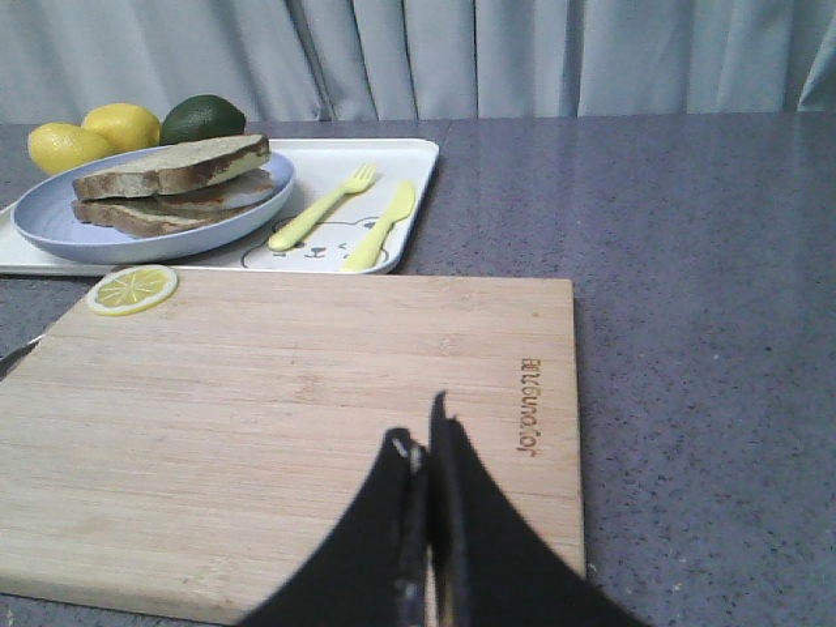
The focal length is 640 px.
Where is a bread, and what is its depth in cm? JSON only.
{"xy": [187, 166], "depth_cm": 46.8}
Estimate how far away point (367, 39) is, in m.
0.709
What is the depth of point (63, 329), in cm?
41.0
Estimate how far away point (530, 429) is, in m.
0.308
